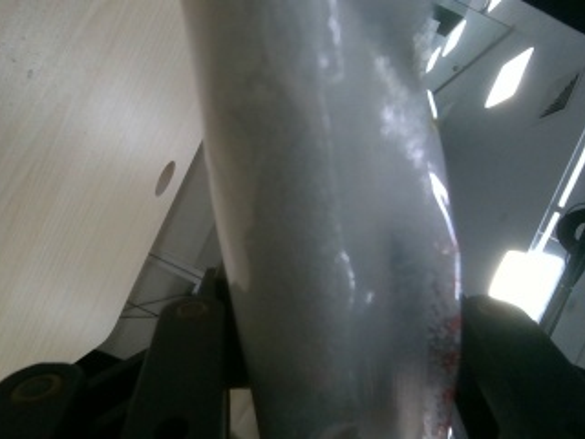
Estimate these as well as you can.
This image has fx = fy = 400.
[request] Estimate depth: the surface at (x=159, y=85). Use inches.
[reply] 14.5
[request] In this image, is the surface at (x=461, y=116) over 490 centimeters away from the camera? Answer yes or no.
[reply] No.
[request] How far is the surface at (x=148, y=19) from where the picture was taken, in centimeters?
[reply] 29.3
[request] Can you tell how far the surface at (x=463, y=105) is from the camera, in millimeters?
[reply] 3594
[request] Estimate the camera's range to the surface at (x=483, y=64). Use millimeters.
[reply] 3543
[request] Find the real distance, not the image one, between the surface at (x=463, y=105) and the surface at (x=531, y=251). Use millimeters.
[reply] 1480
